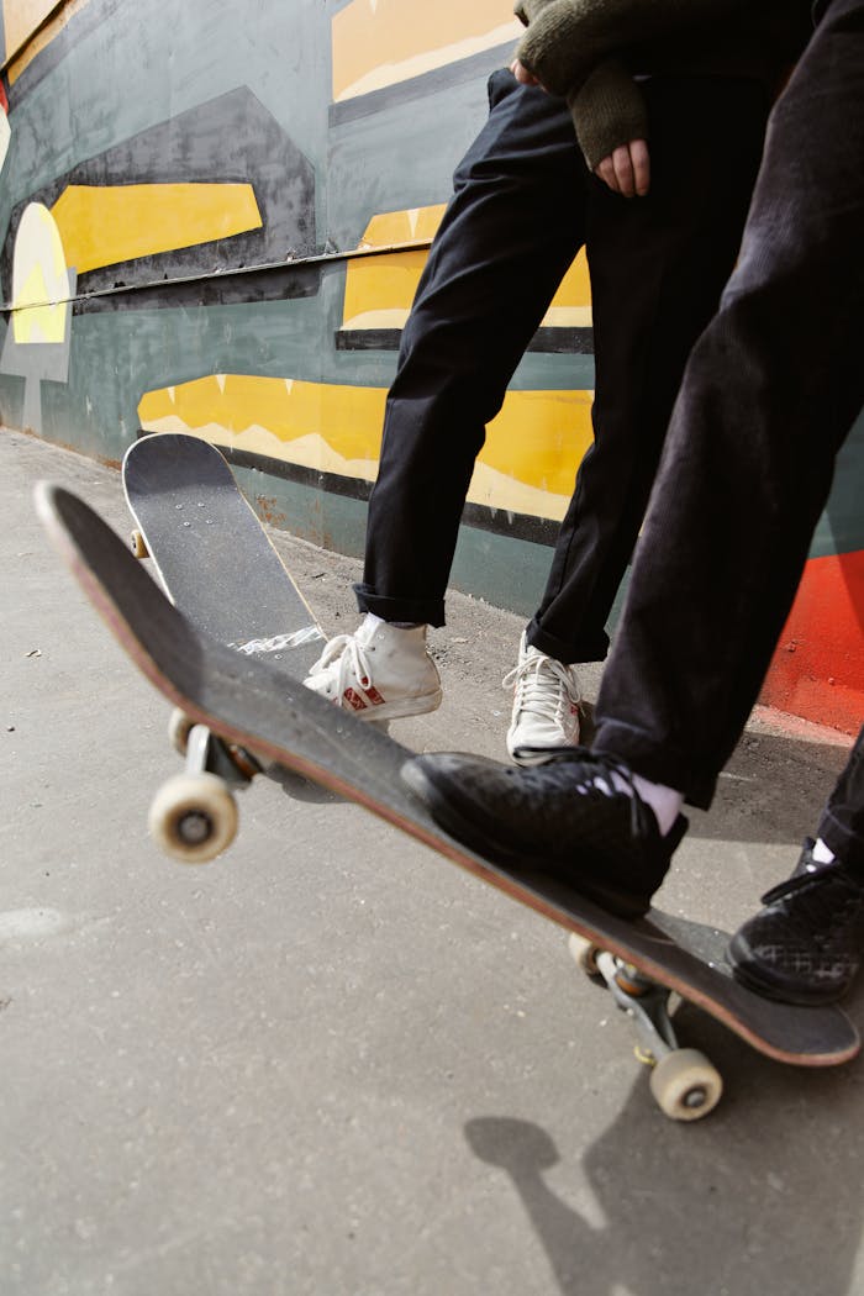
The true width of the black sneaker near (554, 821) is 0.12 m.
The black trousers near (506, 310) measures 0.35 m across.
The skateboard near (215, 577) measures 0.18 m across.
